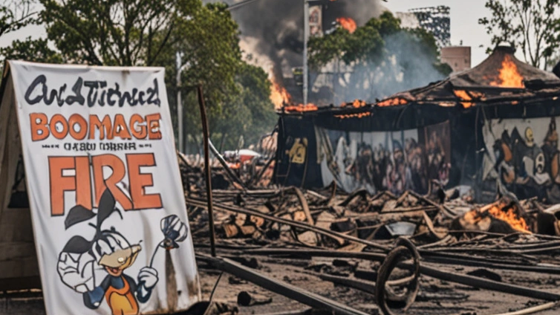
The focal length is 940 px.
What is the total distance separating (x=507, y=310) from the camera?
932 cm

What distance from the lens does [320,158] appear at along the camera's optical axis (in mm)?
44403

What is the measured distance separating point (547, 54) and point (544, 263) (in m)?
42.5

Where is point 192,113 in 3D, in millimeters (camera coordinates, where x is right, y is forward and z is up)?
(-6780, 73653, 3447)

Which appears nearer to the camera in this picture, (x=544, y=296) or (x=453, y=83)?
(x=544, y=296)

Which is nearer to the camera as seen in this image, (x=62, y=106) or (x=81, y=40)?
(x=62, y=106)

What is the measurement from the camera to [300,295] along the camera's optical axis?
8.04 meters

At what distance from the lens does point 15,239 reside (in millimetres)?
9595

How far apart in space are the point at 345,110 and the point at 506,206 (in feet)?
73.1

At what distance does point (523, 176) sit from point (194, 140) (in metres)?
47.7

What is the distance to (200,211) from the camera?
65.1ft

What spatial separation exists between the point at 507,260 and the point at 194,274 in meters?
6.01

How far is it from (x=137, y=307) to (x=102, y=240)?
2.20 feet

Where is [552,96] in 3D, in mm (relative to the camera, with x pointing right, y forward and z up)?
(8133, 27585, 1804)

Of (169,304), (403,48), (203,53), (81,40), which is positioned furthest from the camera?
(403,48)

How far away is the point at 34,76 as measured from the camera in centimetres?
863

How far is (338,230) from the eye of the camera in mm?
16763

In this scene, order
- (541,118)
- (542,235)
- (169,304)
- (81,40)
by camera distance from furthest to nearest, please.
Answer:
(81,40) > (541,118) > (542,235) > (169,304)

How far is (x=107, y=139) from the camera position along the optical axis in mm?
8845

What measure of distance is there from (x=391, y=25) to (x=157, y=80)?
7035 centimetres

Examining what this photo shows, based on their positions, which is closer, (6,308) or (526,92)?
(6,308)

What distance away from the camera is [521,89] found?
31365mm

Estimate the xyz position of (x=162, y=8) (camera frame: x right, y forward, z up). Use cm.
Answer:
(-465, 3742, 589)
